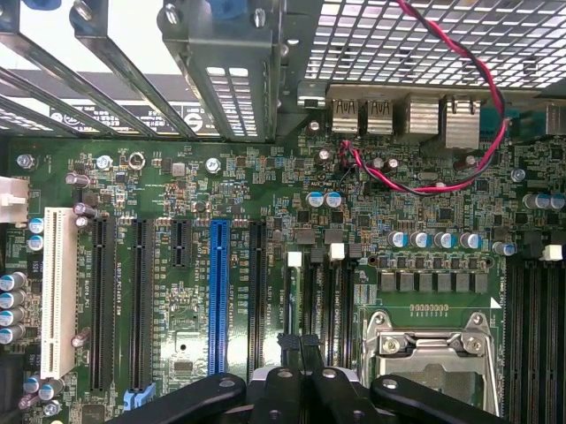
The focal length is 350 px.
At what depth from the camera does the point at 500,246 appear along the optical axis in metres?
0.193

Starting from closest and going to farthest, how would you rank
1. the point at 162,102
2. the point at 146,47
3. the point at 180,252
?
the point at 146,47 < the point at 162,102 < the point at 180,252

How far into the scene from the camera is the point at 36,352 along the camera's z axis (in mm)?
183

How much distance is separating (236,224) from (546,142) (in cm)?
18.4

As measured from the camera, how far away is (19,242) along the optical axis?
0.610 ft

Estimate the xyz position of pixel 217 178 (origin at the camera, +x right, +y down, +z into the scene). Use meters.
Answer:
(-0.036, -0.020, 0.191)

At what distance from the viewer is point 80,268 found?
0.615 feet

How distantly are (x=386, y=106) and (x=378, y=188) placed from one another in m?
0.044

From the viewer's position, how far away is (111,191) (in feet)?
0.619

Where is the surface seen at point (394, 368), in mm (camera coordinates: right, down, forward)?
(61, 82, 186)

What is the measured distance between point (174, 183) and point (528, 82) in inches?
6.97

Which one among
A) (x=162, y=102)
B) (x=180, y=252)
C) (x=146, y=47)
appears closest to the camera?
(x=146, y=47)

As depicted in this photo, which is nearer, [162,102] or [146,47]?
[146,47]

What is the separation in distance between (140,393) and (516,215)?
0.227 m

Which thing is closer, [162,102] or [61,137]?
[162,102]

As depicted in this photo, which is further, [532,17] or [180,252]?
[180,252]

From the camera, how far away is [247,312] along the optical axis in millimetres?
191

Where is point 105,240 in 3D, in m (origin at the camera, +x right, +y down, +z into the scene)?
(-0.093, 0.013, 0.182)

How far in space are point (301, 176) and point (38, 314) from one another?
0.161 m

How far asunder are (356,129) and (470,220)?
85mm

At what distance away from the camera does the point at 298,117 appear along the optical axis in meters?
0.188

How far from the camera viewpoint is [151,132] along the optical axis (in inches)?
7.02

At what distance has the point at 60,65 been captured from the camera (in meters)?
0.100
